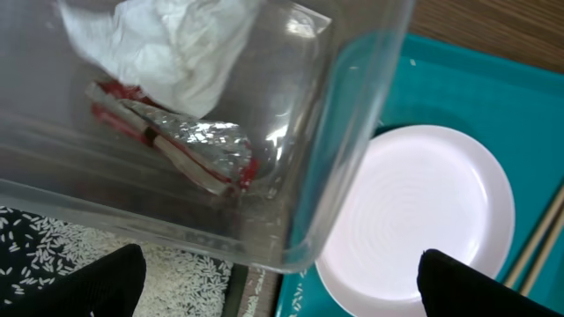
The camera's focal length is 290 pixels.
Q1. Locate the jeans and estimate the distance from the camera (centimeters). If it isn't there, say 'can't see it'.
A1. can't see it

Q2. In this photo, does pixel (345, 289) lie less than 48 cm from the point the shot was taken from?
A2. yes

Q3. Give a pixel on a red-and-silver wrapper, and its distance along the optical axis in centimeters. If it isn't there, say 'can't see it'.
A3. (195, 144), 21 cm

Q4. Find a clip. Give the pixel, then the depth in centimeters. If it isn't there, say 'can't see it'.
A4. can't see it

